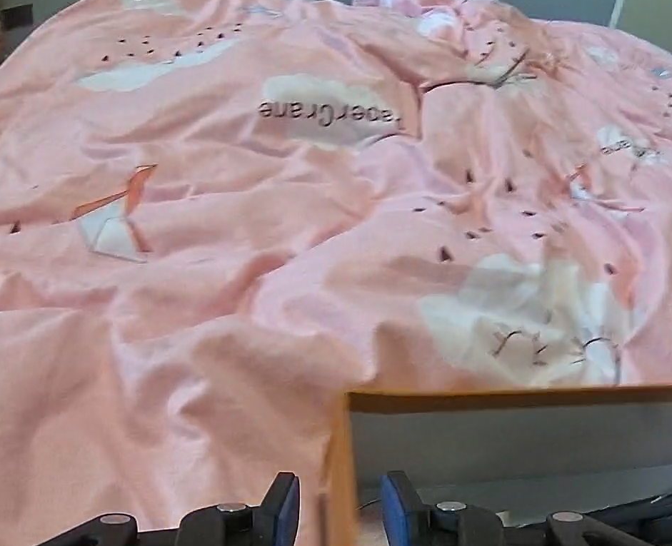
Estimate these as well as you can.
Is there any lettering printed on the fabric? Yes, there is.
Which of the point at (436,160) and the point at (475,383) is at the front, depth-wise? point at (475,383)
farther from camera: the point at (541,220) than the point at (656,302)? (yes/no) yes
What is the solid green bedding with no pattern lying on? The bedding isn't solid green; it's pink with a printed pattern.
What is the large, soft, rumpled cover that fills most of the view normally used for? Keeping warm in bed
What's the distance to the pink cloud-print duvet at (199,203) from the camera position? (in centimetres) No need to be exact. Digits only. 45
